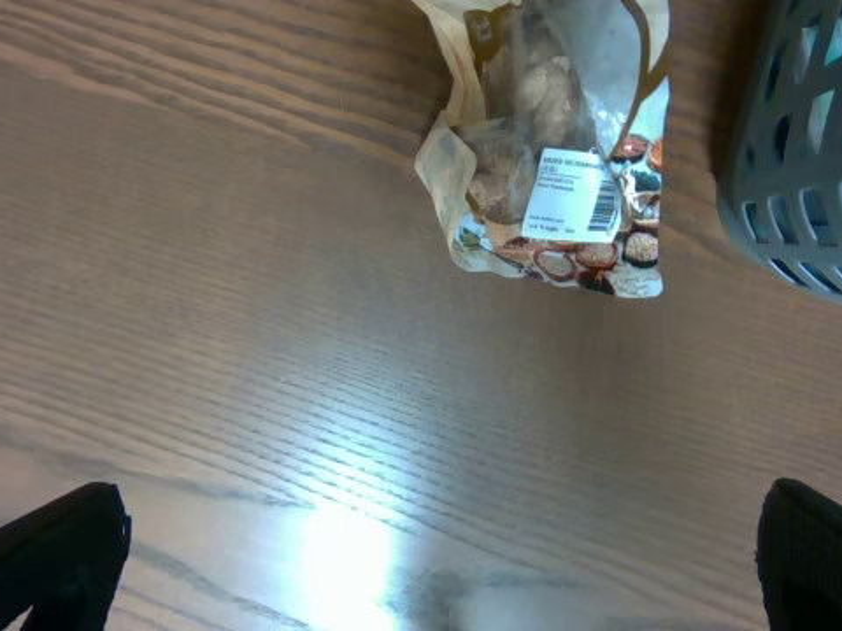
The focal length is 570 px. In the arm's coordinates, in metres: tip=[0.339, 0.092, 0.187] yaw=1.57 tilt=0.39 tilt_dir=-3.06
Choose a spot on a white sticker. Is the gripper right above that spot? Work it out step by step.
White sticker: at (574, 200)
Spot straight below the gripper: (408, 354)
Gap right in the picture ≈ 0.074 m
Gap up in the picture ≈ 0.075 m
Picture right, in the arm's axes = (cos(yaw), sin(yaw)) = (cos(1.57), sin(1.57)) = (0.001, 1.000)
Picture up, in the arm's axes = (-sin(yaw), cos(yaw)) = (-1.000, 0.001)
Move = gap right × picture right + gap up × picture up = 0.074 × (0.001, 1.000) + 0.075 × (-1.000, 0.001) = (-0.075, 0.074) m
Goal = tip + move = (0.339, 0.092) + (-0.075, 0.074) = (0.264, 0.166) m
Distance to move = √((-0.075)² + 0.074²) = 0.105 m
Lined up (within 0.02 m)? 0.105 ≥ 0.02, so no
